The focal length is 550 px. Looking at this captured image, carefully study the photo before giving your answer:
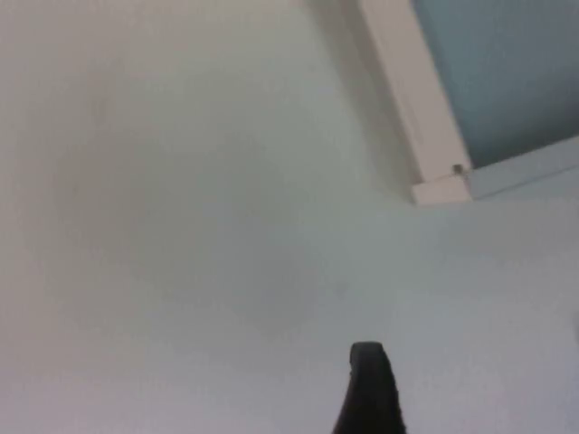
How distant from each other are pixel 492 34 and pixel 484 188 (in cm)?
13.1

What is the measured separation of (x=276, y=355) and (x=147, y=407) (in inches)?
2.77

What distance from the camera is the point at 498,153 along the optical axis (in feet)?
1.012

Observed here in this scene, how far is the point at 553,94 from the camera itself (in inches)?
12.34

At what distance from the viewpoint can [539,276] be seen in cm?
30.2

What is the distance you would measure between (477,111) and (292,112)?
10.3 cm

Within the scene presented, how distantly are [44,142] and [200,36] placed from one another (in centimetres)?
10.2

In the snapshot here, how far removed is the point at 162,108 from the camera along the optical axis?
30.5 cm

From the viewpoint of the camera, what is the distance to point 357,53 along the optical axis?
1.025 ft

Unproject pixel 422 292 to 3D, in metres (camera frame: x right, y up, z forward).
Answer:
(0.070, -0.035, 0.299)

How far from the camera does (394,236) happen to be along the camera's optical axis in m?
0.302

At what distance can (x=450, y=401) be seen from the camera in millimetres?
293

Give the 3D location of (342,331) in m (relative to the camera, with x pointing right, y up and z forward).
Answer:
(0.026, -0.056, 0.295)

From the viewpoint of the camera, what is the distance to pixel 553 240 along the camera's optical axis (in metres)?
0.305

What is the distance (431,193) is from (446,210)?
0.114 ft

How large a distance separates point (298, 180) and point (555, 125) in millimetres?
146

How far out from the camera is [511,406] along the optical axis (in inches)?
11.57

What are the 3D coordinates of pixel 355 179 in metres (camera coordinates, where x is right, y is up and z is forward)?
(0.035, 0.026, 0.305)
